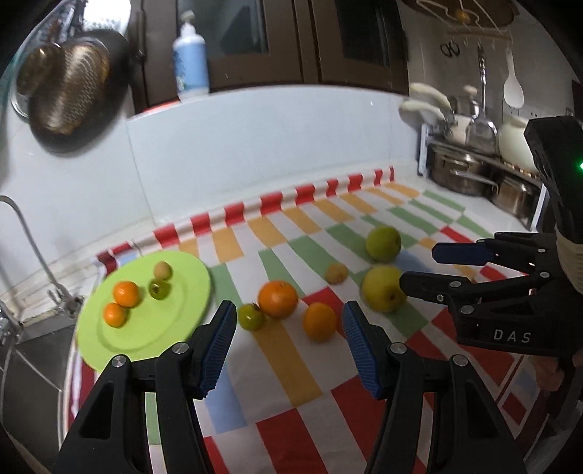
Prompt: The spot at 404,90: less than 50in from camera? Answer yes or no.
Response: Yes

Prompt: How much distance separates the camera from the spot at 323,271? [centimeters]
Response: Around 28.6cm

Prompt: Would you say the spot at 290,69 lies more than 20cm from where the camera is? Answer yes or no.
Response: Yes

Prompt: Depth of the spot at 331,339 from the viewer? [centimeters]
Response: Around 20.2cm

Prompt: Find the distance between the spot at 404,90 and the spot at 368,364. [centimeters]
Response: Around 78.1cm

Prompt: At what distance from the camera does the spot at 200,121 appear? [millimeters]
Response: Around 316mm

